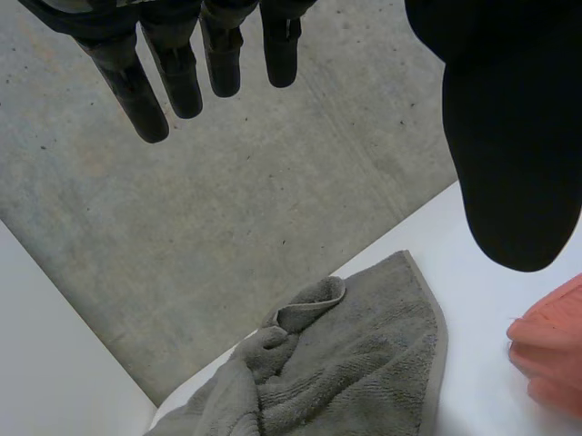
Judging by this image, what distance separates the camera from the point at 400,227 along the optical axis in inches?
25.43

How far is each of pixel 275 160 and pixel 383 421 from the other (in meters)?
0.473

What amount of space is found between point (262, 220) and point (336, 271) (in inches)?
6.53

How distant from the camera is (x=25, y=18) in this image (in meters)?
0.579

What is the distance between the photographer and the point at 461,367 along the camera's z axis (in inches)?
10.47

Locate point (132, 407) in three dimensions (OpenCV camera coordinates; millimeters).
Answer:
(-257, 301, 571)

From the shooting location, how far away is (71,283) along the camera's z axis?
615mm

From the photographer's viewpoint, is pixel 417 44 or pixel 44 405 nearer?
pixel 44 405

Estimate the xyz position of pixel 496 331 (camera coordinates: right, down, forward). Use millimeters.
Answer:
(160, 86, 276)

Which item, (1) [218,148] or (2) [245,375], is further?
(1) [218,148]

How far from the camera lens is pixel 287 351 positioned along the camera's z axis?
1.402ft

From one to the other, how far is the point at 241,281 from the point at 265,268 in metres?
0.050

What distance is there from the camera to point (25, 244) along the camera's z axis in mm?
601

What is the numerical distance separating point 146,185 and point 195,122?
0.139 metres

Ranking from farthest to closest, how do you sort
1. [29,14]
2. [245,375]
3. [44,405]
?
[29,14] → [44,405] → [245,375]

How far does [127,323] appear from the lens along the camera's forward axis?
2.070ft

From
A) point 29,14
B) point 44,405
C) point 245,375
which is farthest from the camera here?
point 29,14

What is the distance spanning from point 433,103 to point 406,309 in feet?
1.536

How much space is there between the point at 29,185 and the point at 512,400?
71.1 cm

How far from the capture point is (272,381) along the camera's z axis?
0.385 m

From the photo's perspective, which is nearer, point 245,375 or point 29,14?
point 245,375

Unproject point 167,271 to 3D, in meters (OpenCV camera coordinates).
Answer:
(-0.220, 0.089, 0.633)

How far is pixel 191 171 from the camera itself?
0.626m
